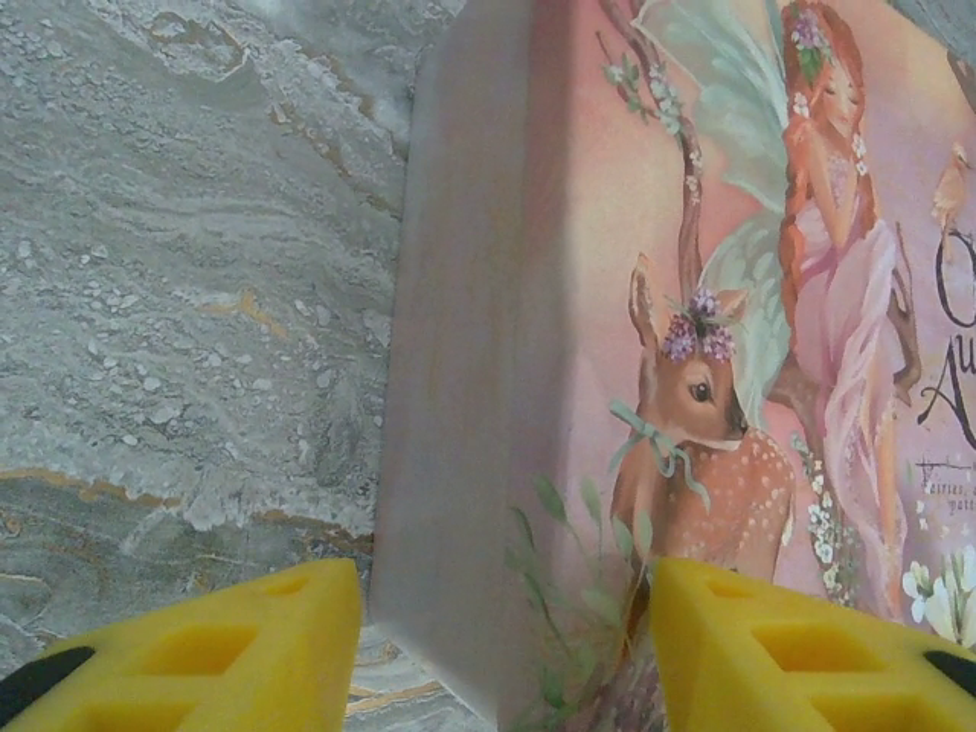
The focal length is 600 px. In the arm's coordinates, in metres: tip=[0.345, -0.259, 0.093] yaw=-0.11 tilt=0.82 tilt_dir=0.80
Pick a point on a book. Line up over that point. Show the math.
Book: pixel (732, 337)
Going straight down, the gripper lands at: (340, 538)
Error right in the image ≈ 0.045 m
Error up in the image ≈ 0.042 m
Image right, in the arm's axes = (cos(yaw), sin(yaw)) = (cos(-0.11), sin(-0.11)) = (0.994, -0.110)
Image up, in the arm's axes = (-sin(yaw), cos(yaw)) = (0.110, 0.994)
Move = error right * image right + error up * image up = 0.045 * (0.994, -0.110) + 0.042 * (0.110, 0.994) = (0.049, 0.037) m
New position = tip + move = (0.345, -0.259) + (0.049, 0.037) = (0.394, -0.222) m
Length of the move = sqrt(0.049^2 + 0.037^2) = 0.061 m
Lined up before the move (within 0.02 m)? 0.061 >= 0.02, so no
